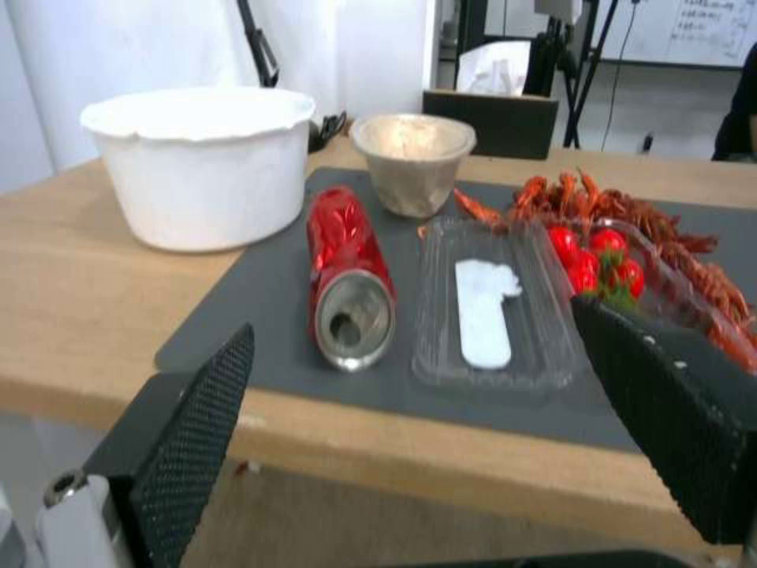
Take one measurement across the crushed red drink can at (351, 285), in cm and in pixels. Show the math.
Real size ≈ 13.8 cm
Edge pixels: (349, 187), (354, 370)
Size in the image = sqrt((354 - 349)^2 + (370 - 187)^2) = 183 px
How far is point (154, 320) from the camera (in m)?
0.303
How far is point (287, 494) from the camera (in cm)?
107.1
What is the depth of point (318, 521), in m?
1.014
